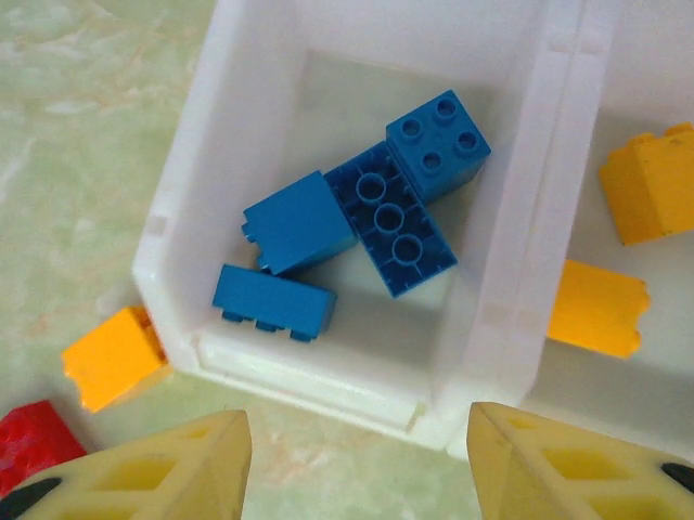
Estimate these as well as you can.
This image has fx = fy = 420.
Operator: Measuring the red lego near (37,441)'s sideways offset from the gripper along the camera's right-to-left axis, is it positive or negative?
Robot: Positive.
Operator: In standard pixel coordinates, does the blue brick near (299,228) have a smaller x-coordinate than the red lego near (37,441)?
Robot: No.
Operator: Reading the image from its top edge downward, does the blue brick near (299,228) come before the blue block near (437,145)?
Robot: No.
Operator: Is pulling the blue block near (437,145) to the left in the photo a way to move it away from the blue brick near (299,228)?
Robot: No.
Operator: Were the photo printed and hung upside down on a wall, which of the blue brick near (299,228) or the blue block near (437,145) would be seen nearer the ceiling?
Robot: The blue brick.
